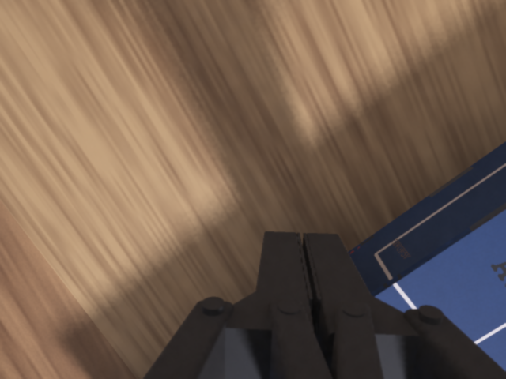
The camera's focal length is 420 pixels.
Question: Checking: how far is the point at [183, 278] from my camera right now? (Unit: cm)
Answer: 14.4 cm

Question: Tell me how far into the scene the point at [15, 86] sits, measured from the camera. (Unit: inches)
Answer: 4.9 in

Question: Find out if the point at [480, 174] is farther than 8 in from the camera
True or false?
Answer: False

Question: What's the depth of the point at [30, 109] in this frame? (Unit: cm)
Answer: 12.7 cm

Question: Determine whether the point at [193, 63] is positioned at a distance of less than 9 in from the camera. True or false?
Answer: True

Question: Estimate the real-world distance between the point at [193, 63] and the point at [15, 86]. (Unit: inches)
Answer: 2.1 in

